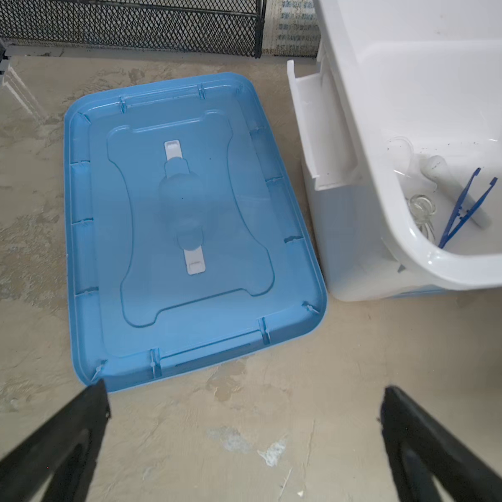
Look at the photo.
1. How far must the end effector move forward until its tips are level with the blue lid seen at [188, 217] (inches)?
9.2 in
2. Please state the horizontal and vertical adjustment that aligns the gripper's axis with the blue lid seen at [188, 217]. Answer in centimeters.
left 5.8 cm, then down 3.0 cm
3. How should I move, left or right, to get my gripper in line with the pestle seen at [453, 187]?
right
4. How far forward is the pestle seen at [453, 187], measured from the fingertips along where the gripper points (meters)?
0.276 m
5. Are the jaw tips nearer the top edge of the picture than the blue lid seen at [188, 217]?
no
